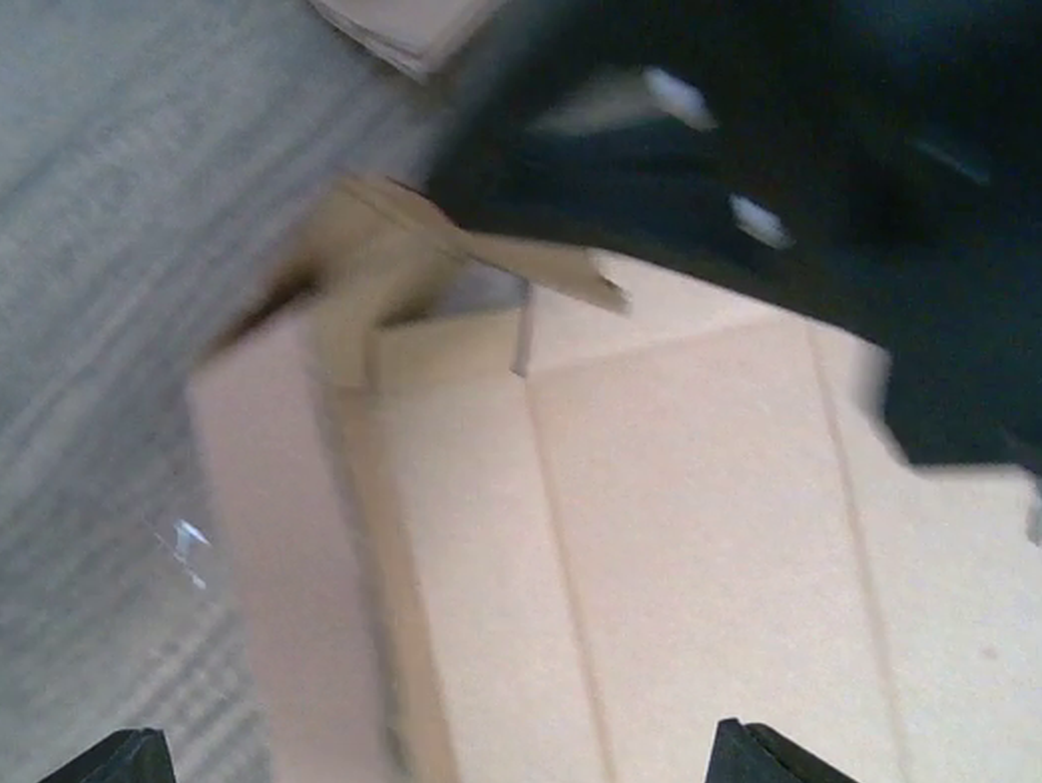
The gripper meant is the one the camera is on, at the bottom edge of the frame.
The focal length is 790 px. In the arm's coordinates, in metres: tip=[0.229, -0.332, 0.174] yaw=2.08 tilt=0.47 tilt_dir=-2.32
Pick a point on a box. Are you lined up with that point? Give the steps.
Box: pixel (545, 538)
Where the gripper would land: (520, 598)
Error right in the picture ≈ 0.008 m
Error up in the picture ≈ 0.019 m
Picture right, in the arm's axes = (cos(yaw), sin(yaw)) = (cos(2.08), sin(2.08)) = (-0.487, 0.873)
Picture up, in the arm's axes = (-sin(yaw), cos(yaw)) = (-0.873, -0.487)
Move = error right * picture right + error up * picture up = 0.008 * (-0.487, 0.873) + 0.019 * (-0.873, -0.487) = (-0.020, -0.002) m
Target = tip + move = (0.229, -0.332) + (-0.020, -0.002) = (0.209, -0.334) m
Length of the move = sqrt((-0.020)^2 + (-0.002)^2) = 0.02010 m
Lined up (within 0.02 m)? 0.02010 >= 0.02, so no
